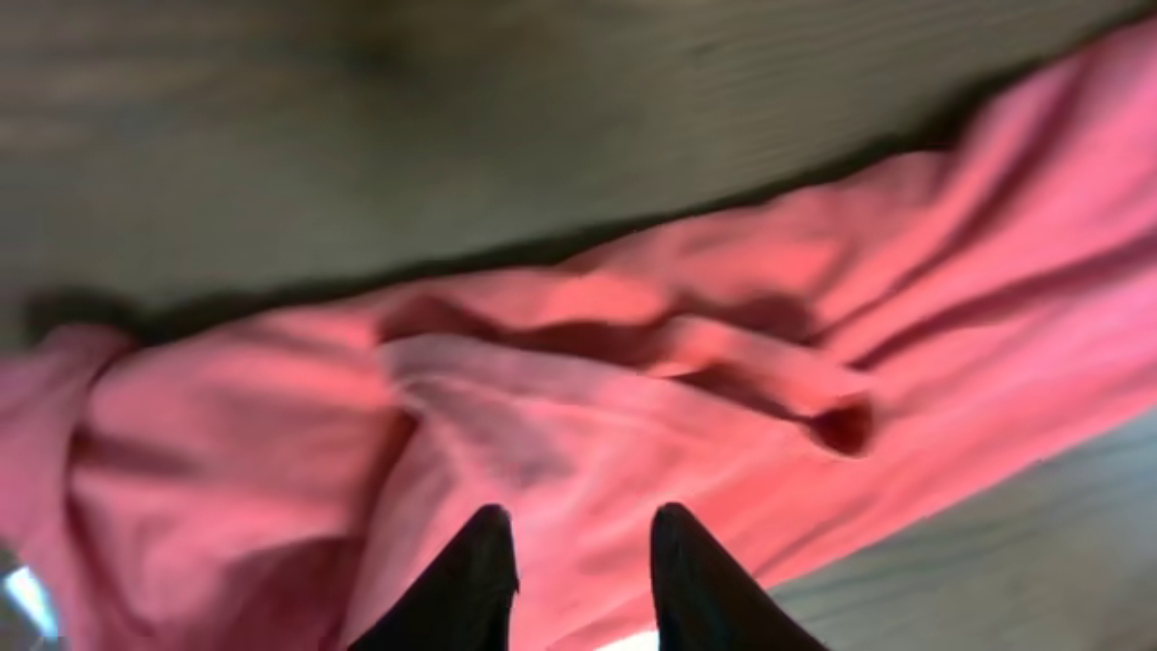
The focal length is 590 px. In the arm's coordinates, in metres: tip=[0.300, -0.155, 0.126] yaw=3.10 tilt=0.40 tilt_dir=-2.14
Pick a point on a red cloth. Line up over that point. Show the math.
Red cloth: pixel (541, 398)
Where the gripper would land: (512, 388)
Gap right in the image: about 0.010 m
Gap up in the image: about -0.004 m
Image right, in the arm's axes = (cos(yaw), sin(yaw)) = (cos(3.10), sin(3.10)) = (-0.999, 0.042)
Image up, in the arm's axes = (-sin(yaw), cos(yaw)) = (-0.042, -0.999)
Move = gap right * image right + gap up * image up = 0.010 * (-0.999, 0.042) + (-0.004) * (-0.042, -0.999) = (-0.010, 0.004) m
Goal = tip + move = (0.300, -0.155) + (-0.010, 0.004) = (0.290, -0.151) m
Length of the move = sqrt((-0.010)^2 + 0.004^2) = 0.011 m
Lined up to begin with (within 0.02 m)? 0.011 < 0.02, so yes
